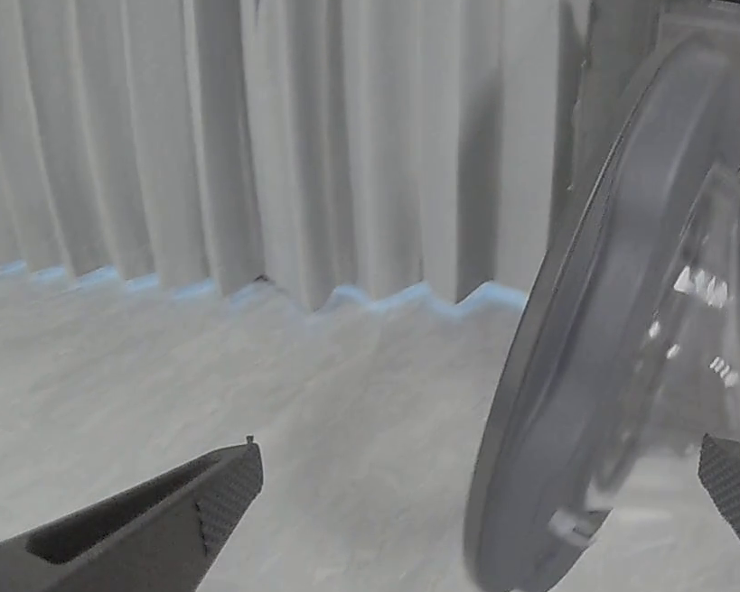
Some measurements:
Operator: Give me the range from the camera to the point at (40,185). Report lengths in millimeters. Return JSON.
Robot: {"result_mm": 1279}
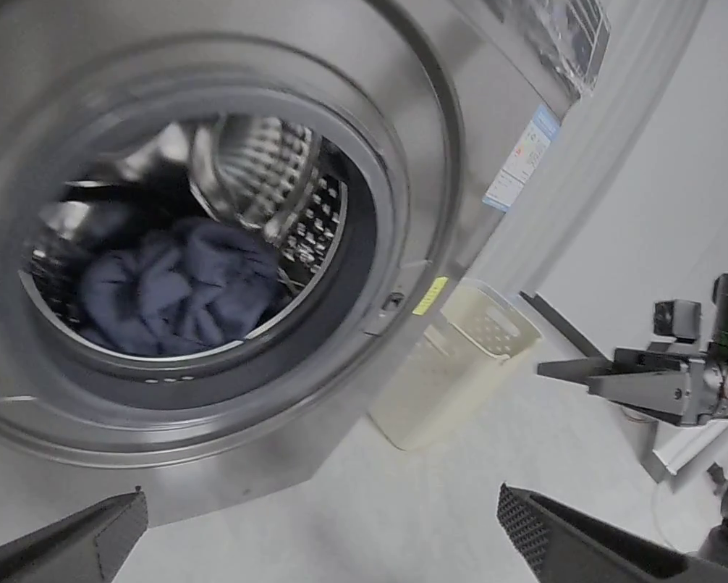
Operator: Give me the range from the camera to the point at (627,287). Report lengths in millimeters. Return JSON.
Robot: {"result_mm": 2055}
